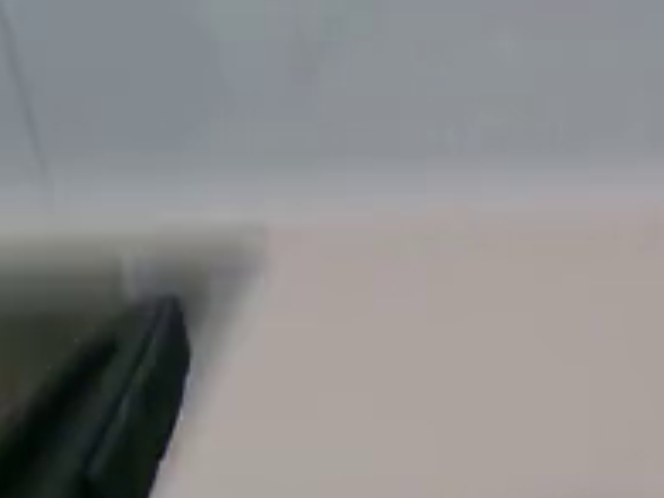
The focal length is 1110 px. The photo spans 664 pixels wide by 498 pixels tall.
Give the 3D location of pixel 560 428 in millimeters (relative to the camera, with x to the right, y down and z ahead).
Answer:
(110, 87, 522)

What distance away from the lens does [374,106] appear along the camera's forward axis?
0.80m

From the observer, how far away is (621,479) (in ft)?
1.57

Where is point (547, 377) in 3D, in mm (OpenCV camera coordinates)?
(112, 67, 566)

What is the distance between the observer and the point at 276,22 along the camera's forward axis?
0.79m

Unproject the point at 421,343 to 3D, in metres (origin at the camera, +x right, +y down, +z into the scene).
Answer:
(0.051, 0.053, 0.614)

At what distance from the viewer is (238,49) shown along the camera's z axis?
31.43 inches

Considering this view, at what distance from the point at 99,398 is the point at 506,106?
2.314 feet

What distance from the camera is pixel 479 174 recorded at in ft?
2.67

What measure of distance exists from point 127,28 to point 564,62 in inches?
11.58

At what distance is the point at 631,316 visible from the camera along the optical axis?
61.7 cm

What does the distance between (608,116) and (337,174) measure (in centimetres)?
19.8

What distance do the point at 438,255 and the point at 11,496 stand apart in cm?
62.1

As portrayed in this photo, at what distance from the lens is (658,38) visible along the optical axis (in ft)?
2.50

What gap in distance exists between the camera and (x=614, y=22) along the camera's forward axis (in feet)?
2.50

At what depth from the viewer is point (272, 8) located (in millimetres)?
785

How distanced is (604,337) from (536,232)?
149mm
